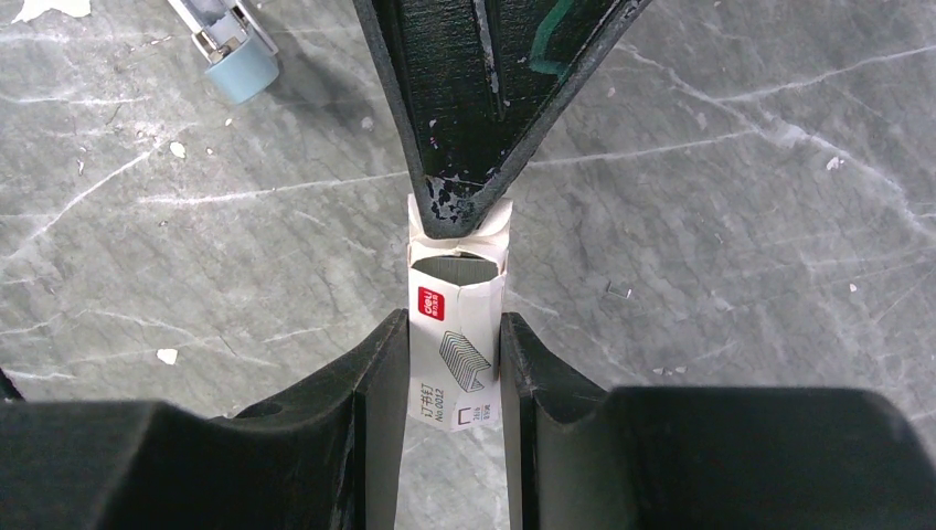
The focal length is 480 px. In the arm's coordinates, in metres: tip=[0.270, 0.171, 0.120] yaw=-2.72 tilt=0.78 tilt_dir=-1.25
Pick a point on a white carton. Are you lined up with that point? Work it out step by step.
White carton: pixel (456, 265)
Spot straight below the gripper: (458, 322)
Gap right in the image ≈ -0.001 m
Gap up in the image ≈ 0.019 m
Image right, in the arm's axes = (cos(yaw), sin(yaw)) = (cos(-2.72), sin(-2.72)) = (-0.912, -0.409)
Image up, in the arm's axes = (-sin(yaw), cos(yaw)) = (0.409, -0.912)
Move = gap right × image right + gap up × image up = -0.001 × (-0.912, -0.409) + 0.019 × (0.409, -0.912) = (0.009, -0.017) m
Goal = tip + move = (0.270, 0.171) + (0.009, -0.017) = (0.279, 0.154) m
Length of the move = √(0.009² + (-0.017)²) = 0.019 m
Lined up (within 0.02 m)? 0.019 < 0.02, so yes
